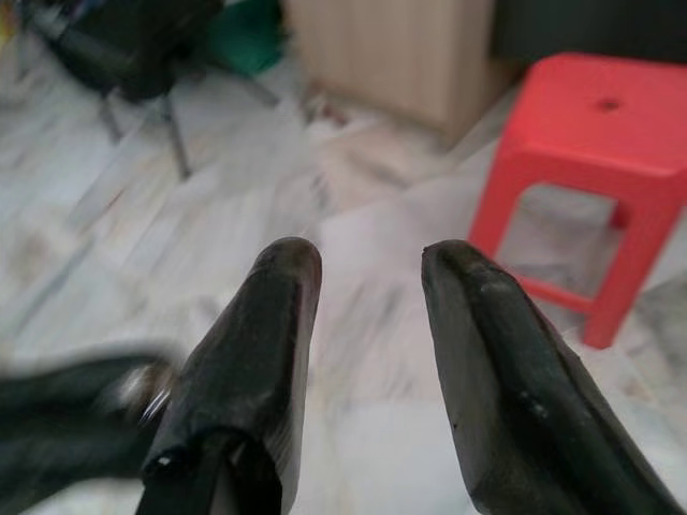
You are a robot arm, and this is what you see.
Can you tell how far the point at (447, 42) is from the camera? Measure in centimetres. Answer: Close to 104.0 cm.
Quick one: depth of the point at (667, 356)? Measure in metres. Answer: The camera is 0.880 m from the point at (667, 356).
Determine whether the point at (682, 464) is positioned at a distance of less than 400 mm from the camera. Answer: Nope
